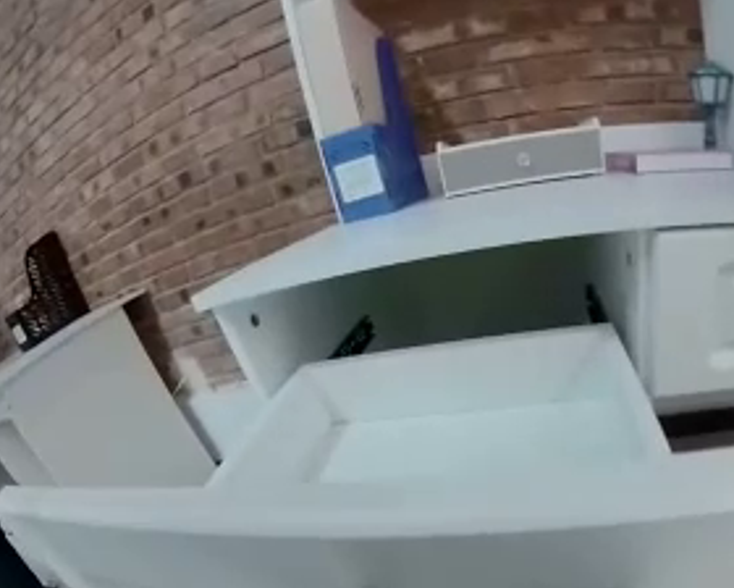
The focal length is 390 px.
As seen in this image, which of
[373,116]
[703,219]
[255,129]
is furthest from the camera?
[255,129]

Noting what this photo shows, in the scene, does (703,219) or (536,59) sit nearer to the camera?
(703,219)

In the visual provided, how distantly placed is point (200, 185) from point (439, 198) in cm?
74.4

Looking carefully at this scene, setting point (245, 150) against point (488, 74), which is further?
point (245, 150)

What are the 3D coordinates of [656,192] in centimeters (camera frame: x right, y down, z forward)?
(26.3, -11.2, 31.5)

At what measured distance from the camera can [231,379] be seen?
1331mm

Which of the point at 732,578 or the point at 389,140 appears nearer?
the point at 732,578

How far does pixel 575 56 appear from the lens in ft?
2.440

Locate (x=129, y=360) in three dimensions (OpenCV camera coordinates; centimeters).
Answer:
(-73.3, 16.9, 119.7)

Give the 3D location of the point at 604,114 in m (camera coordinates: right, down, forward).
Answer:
(0.479, -0.421, 0.757)

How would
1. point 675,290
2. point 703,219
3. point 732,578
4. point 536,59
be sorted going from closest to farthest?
point 732,578 → point 703,219 → point 675,290 → point 536,59

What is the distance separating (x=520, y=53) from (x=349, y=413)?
2.649 feet

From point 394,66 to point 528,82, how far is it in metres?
0.287

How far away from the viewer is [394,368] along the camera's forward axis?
393 millimetres

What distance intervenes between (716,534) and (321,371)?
0.402 metres

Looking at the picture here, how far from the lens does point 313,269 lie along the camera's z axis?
333 millimetres

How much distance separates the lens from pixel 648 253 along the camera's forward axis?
246 millimetres

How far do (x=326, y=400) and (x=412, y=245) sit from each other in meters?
0.223

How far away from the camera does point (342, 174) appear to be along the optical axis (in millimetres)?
604

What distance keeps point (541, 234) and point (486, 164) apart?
35.8cm

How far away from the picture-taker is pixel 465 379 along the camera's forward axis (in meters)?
0.366

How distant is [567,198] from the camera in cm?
36.1

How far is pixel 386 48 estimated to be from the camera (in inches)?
28.64
